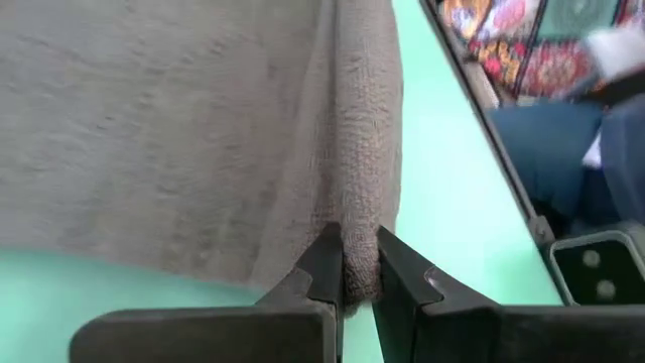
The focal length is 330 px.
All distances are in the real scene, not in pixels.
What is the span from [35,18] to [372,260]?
0.593ft

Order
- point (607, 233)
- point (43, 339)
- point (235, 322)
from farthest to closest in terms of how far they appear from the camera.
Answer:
point (607, 233) → point (43, 339) → point (235, 322)

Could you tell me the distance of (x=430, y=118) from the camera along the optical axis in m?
0.23

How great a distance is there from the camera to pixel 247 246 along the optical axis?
0.464ft

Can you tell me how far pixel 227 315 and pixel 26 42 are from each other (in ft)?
0.58

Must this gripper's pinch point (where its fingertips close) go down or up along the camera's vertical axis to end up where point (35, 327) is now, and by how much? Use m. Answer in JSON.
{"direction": "down", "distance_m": 0.029}

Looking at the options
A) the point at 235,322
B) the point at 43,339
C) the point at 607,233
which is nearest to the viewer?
the point at 235,322

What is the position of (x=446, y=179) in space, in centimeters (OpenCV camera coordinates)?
(7.9, -0.3, 21.1)

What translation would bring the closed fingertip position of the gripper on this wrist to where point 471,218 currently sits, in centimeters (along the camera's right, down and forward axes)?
(8.3, 0.2, 9.8)

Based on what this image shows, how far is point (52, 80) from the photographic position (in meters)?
0.14

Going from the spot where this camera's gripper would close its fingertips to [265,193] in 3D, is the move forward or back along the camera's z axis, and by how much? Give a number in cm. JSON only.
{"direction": "forward", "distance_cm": 4.1}

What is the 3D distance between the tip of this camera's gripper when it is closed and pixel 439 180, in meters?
0.12

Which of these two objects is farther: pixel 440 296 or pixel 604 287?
pixel 604 287

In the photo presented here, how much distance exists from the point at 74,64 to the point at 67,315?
0.353 ft

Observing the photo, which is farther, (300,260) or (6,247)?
(6,247)

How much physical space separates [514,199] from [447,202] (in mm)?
61

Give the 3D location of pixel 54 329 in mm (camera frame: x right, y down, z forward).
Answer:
(-92, 49, 110)

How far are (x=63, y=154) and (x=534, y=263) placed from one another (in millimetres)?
267

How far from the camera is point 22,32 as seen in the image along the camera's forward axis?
0.14 m

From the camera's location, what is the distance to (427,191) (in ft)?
0.66

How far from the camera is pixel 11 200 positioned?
0.12 meters

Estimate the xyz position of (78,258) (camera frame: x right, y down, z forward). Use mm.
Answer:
(-92, 27, 119)

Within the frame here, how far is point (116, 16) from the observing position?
0.16 metres

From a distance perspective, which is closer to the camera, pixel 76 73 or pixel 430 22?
pixel 76 73

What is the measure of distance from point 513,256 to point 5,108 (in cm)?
27.5

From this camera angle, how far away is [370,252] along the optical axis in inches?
3.40

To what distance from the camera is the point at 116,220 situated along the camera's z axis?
0.419ft
